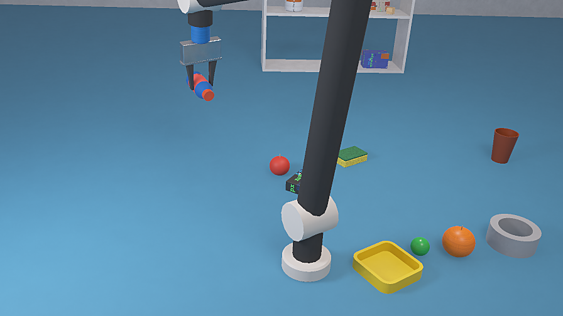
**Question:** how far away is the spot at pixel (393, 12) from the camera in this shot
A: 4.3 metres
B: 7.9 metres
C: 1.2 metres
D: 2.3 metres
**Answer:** D

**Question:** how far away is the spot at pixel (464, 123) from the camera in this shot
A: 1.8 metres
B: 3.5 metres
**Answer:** A

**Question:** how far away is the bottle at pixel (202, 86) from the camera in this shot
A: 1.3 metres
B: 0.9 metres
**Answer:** A

